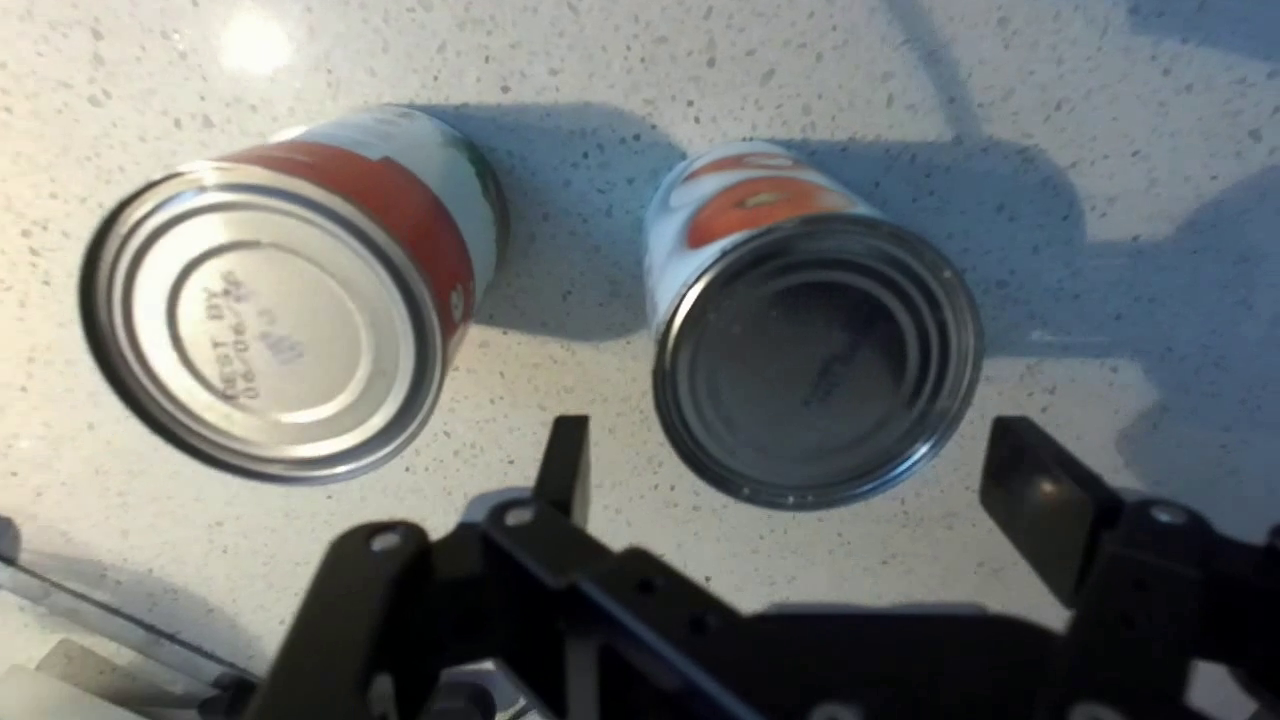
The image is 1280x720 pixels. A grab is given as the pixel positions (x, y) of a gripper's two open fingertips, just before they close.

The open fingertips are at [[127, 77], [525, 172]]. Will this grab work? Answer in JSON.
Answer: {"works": false, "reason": "slips"}

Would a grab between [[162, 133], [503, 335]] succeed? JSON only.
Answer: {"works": true}

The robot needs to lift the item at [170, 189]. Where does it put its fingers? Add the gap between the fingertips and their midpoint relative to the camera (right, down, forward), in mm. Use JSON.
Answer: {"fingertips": [[160, 152], [452, 409]], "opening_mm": 90, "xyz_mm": [-82, -18, 184]}

